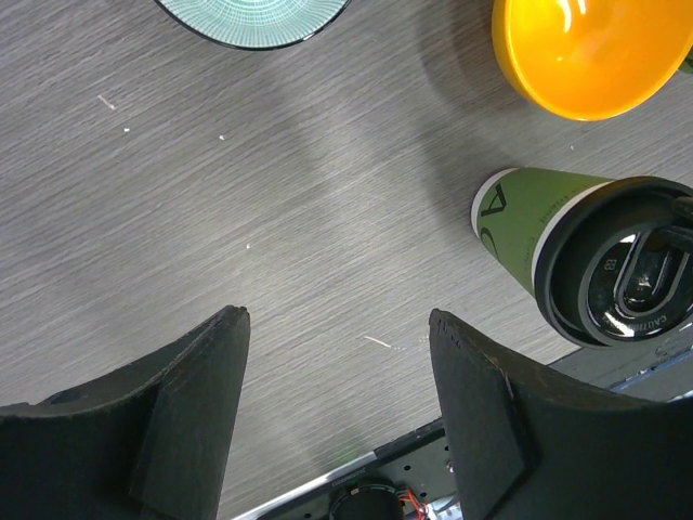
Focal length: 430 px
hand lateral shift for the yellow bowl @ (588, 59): right by 0.15 m
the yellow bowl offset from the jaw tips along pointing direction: 0.17 m
